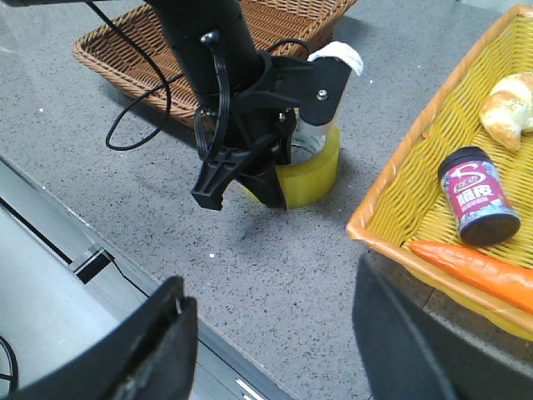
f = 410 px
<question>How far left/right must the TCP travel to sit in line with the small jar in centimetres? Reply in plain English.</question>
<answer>Approximately 17.5 cm to the right.</answer>
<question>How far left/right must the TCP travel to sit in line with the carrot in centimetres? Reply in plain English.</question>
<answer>Approximately 17.6 cm to the right.</answer>
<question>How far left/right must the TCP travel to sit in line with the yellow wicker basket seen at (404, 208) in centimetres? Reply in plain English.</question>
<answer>Approximately 11.9 cm to the right.</answer>
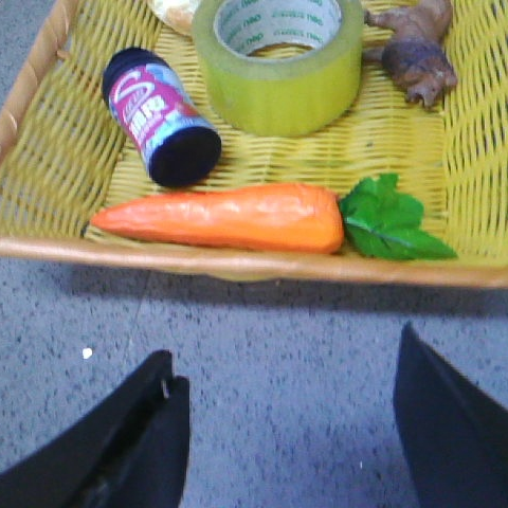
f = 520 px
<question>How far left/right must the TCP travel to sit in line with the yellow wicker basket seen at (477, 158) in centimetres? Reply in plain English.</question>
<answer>Approximately 11.3 cm to the right.</answer>
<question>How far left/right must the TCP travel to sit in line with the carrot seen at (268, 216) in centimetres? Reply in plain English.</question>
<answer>Approximately 0.9 cm to the left.</answer>
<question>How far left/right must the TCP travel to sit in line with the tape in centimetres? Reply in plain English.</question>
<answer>Approximately 0.4 cm to the right.</answer>
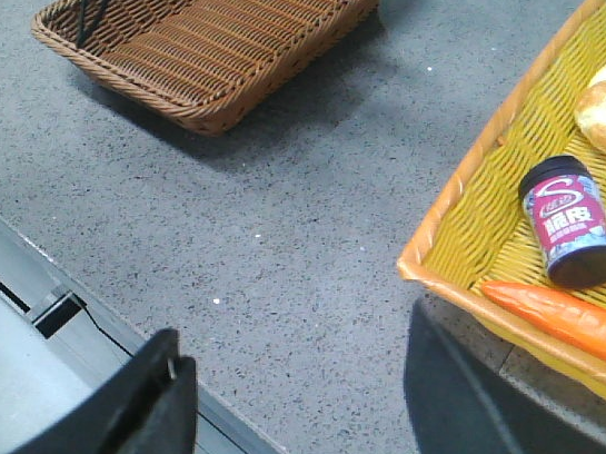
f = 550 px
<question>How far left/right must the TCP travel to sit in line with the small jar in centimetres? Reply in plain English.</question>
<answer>Approximately 17.3 cm to the right.</answer>
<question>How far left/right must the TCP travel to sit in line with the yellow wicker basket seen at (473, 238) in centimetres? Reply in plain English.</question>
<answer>Approximately 11.9 cm to the right.</answer>
